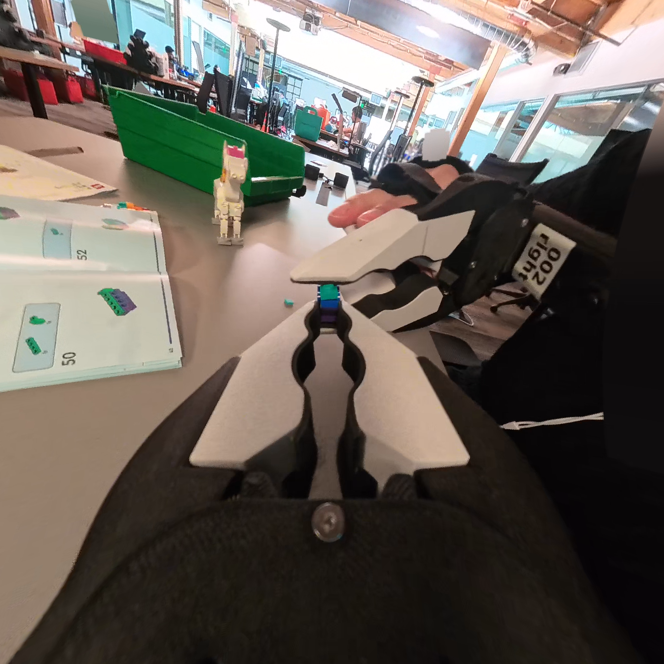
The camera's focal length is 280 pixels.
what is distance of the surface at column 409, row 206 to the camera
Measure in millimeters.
roughly 135 mm
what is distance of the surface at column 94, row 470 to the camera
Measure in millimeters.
roughly 137 mm
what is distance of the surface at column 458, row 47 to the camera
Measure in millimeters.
roughly 4540 mm
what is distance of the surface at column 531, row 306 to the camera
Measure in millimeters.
roughly 2709 mm
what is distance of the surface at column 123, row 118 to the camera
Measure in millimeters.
roughly 477 mm
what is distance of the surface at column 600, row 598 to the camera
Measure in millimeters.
roughly 154 mm
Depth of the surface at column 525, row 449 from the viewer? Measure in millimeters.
roughly 210 mm
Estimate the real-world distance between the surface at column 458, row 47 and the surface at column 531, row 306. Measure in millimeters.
roughly 4748 mm
